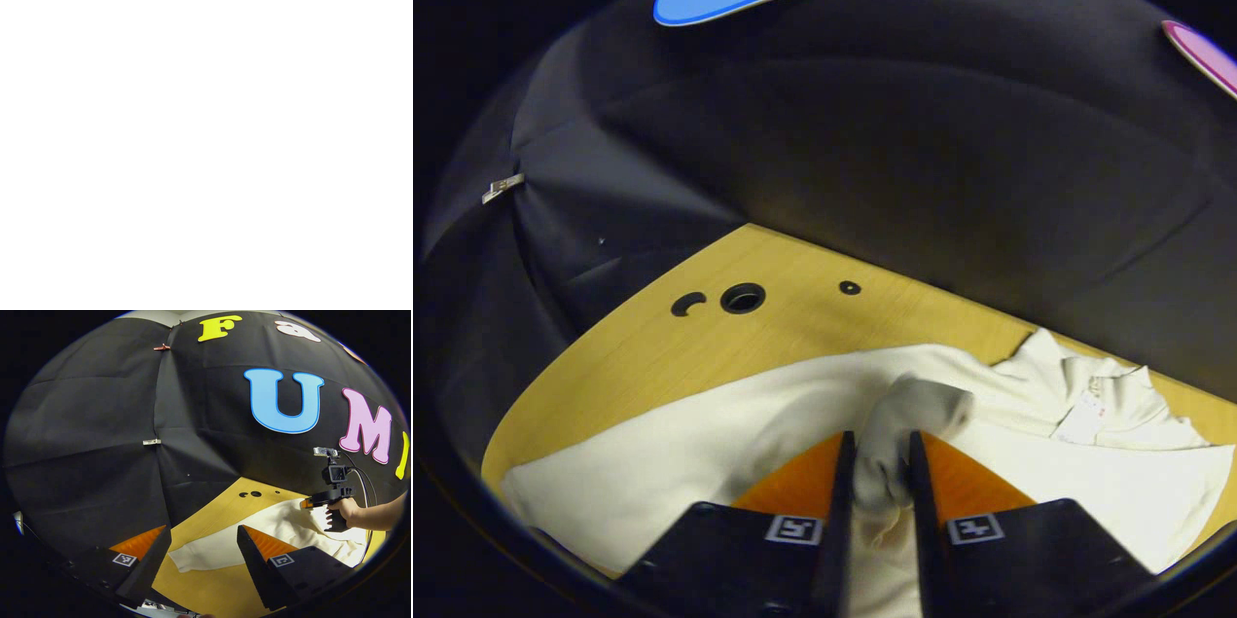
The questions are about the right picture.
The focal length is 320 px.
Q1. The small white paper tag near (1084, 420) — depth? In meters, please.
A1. The camera is 0.187 meters from the small white paper tag near (1084, 420).

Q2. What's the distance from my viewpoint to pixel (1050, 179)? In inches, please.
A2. Pixel (1050, 179) sits about 5.9 inches away.

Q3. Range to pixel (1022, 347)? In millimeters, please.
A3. Maybe 270 millimeters.

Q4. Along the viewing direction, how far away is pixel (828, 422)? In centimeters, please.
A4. Approximately 22.0 centimeters.

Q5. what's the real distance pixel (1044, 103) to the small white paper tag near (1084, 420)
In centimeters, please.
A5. Roughly 28.5 centimeters.

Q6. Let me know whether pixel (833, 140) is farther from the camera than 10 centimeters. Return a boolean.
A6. true

